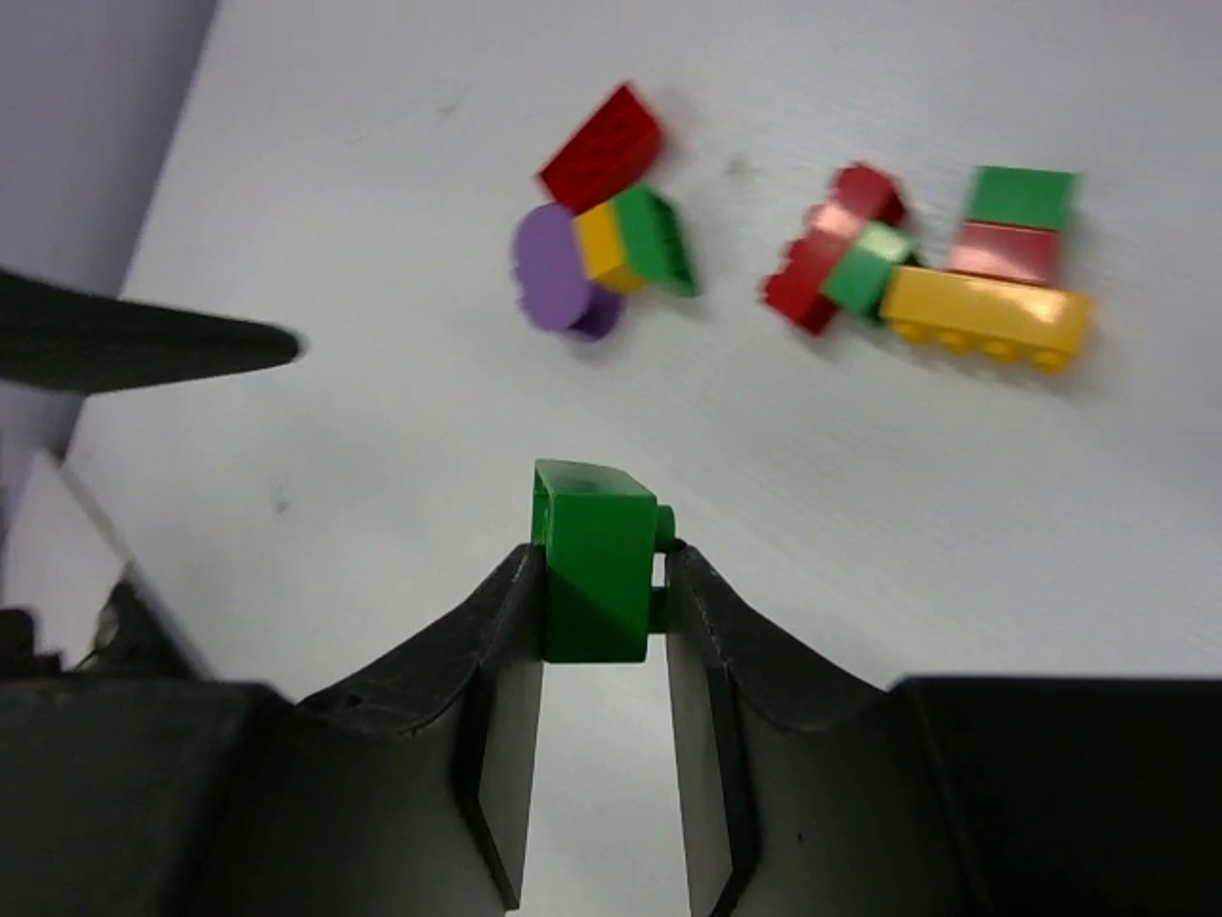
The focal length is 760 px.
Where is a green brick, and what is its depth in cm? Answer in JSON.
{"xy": [1033, 199], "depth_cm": 24.9}
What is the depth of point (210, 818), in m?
0.032
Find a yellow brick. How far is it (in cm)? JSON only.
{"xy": [604, 256], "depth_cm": 33.7}
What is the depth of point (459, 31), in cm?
43.6
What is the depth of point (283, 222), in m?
0.513
